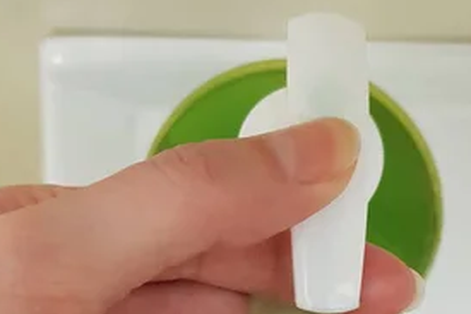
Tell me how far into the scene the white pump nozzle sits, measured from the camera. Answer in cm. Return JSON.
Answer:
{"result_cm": 29.5}
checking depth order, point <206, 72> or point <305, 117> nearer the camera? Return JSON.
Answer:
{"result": "point <305, 117>"}
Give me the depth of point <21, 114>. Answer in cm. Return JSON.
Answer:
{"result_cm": 37.5}
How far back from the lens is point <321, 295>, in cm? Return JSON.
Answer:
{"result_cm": 30.7}
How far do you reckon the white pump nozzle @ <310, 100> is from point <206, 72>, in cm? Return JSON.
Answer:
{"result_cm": 7.7}
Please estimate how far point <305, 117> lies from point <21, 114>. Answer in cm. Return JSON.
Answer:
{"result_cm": 10.2}
